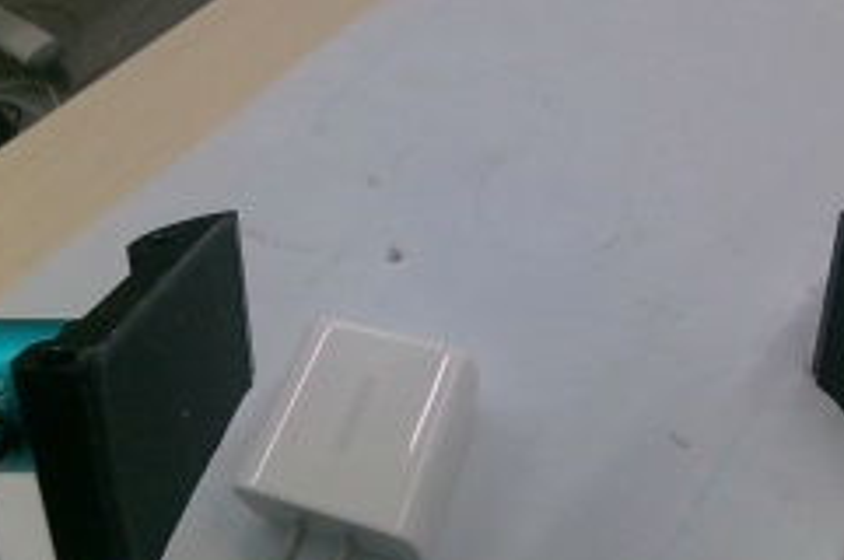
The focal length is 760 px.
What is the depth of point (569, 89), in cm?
27.7
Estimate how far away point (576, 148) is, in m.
0.260
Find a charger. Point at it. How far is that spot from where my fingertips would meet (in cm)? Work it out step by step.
Where the fingertips would meet: pixel (531, 299), depth ≈ 11.4 cm
Charger: pixel (355, 456), depth ≈ 17.4 cm
Forward = object depth − fingertip depth = 17.4 − 11.4 = 6.0 cm
Right of the fingertips ≈ -3.5 cm
Down from the fingertips ≈ 4.0 cm
Distance = √(forward² + right² + down²) = √(6.0² + (-3.5)² + 4.0²) = 8.0 cm
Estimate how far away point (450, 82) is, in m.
0.283
